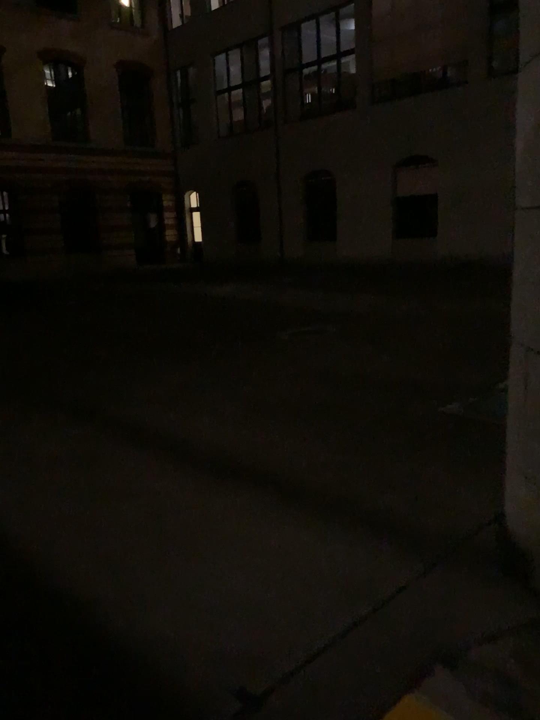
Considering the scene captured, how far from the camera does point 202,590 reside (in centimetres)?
245

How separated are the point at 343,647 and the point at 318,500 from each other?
1172mm

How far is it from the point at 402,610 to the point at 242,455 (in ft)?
6.20

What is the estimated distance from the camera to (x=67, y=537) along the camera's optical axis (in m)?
3.03

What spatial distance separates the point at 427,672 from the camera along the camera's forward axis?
1931 mm

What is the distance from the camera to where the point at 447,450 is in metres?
3.74

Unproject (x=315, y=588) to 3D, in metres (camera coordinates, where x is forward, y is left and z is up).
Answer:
(2.42, -0.19, -0.95)

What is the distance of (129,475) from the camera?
12.4 ft

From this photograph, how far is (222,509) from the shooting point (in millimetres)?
3201

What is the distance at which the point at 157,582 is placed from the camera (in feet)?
8.36

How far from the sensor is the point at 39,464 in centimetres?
408

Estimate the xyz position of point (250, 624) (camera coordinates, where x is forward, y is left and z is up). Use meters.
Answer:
(2.22, 0.07, -1.01)

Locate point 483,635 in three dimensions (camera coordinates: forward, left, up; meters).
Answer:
(2.08, -0.75, -0.98)

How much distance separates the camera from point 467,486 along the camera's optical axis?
10.6 feet
